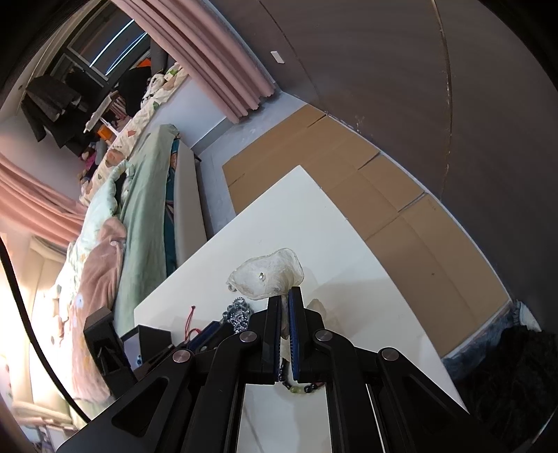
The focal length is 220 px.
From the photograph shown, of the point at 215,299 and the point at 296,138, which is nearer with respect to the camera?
the point at 215,299

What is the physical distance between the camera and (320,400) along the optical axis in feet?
0.506

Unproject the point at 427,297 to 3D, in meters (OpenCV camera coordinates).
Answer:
(0.402, 0.161, 0.484)

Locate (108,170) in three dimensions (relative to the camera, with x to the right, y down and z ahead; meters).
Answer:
(-1.458, -0.585, 1.294)

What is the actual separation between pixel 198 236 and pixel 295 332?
0.839 metres

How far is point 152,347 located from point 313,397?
0.758 ft

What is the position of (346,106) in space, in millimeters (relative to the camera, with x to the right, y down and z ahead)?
(267, -559, 746)

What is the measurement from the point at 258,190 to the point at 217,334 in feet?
2.881

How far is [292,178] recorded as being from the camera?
279 mm

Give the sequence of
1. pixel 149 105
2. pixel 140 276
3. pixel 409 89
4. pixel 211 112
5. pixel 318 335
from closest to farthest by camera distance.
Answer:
pixel 318 335 → pixel 409 89 → pixel 140 276 → pixel 149 105 → pixel 211 112

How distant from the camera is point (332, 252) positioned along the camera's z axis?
8.23 inches

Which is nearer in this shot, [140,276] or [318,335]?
[318,335]

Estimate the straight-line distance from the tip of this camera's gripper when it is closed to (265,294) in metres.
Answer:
0.013

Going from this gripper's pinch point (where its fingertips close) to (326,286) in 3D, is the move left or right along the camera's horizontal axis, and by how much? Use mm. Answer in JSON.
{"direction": "right", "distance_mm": 41}

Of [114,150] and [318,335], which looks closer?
[318,335]

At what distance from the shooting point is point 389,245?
0.602 metres

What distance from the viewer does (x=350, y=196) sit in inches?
29.33

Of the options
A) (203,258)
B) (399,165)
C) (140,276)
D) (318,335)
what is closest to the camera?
(318,335)

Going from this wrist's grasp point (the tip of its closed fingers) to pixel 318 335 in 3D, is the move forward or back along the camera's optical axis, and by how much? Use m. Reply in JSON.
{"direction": "back", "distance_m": 0.050}

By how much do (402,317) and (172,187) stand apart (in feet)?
3.416

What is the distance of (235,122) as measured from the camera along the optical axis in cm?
139.7

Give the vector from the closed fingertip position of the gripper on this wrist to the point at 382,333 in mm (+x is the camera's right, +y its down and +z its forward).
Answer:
(83, 42, 24)

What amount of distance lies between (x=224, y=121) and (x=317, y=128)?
34.33 inches

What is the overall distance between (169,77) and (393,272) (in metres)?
1.774

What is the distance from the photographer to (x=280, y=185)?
286 millimetres

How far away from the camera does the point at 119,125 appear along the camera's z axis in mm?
1460

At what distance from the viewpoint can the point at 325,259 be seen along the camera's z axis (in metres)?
0.211
